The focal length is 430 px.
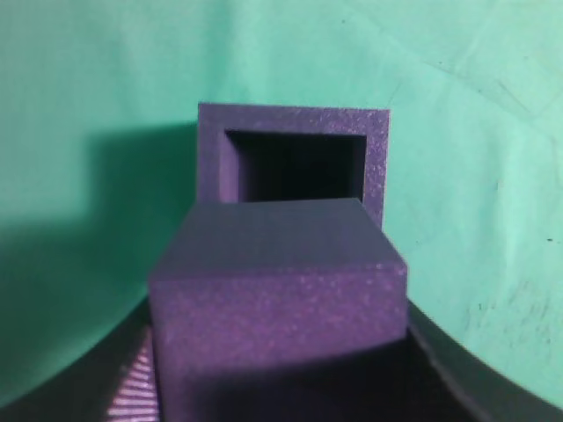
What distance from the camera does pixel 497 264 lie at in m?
0.26

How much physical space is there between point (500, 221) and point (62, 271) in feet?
0.90

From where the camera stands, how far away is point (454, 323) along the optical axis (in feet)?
0.88

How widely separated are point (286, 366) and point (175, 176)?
7.51 inches

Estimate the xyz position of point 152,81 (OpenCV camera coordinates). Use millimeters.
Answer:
(-80, -69, 264)

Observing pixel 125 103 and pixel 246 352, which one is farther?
pixel 125 103

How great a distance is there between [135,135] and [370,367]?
0.712 feet

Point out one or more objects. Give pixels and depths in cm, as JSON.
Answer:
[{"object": "cube block", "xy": [276, 254], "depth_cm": 10.0}]

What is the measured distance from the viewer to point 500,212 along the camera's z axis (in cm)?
26.5

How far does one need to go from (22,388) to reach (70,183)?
0.451ft

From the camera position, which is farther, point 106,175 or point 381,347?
point 106,175

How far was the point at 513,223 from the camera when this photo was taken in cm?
26.5

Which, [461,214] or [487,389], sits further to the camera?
[461,214]

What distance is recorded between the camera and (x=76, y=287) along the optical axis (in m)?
0.28

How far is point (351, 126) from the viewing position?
0.15 metres

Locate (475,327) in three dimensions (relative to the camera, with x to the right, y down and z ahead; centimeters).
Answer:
(11.8, 8.2, 26.8)

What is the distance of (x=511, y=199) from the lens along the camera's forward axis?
26.5 centimetres

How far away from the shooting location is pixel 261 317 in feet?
0.31
